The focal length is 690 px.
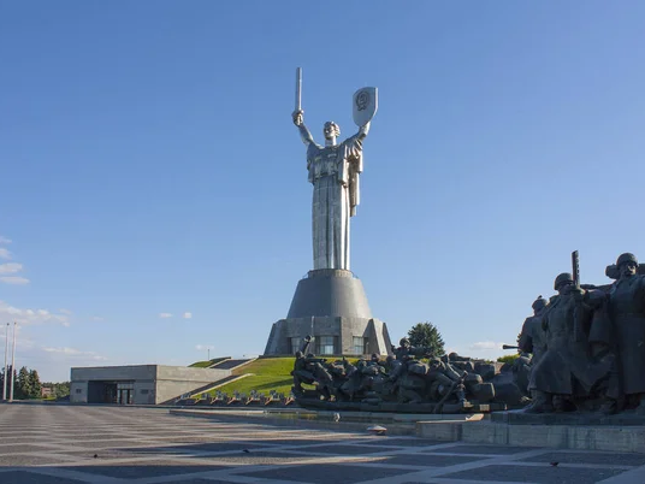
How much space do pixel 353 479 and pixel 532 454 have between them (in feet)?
11.4

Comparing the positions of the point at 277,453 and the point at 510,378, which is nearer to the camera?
the point at 277,453

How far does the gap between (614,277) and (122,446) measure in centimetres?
854

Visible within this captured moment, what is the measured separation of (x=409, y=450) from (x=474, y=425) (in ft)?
6.84

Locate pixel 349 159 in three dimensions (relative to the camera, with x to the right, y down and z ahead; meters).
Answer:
(2.15, -6.53, 54.40)

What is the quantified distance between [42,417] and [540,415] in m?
15.7

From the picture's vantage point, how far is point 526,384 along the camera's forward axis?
17701mm

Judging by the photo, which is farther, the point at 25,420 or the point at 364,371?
the point at 364,371

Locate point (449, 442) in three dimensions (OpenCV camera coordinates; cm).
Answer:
(209, 330, 1131)

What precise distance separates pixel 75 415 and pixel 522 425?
633 inches

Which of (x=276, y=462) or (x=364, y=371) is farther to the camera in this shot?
(x=364, y=371)

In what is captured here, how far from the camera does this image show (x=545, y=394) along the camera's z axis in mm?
11237

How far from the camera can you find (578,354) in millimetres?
10978

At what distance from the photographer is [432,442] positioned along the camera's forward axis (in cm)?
1128

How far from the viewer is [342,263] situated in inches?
2139

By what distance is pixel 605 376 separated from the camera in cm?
1059

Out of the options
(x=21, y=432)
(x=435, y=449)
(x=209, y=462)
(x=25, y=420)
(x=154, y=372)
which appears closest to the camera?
(x=209, y=462)

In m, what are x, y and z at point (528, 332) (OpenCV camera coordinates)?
(3.82, 1.68, 12.68)

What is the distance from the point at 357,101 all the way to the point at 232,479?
2004 inches

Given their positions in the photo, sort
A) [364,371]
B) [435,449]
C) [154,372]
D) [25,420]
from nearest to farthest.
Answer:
[435,449], [25,420], [364,371], [154,372]

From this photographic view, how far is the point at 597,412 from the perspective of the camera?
10.7 meters

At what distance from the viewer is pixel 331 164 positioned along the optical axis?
54.1m

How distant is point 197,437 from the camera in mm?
11805
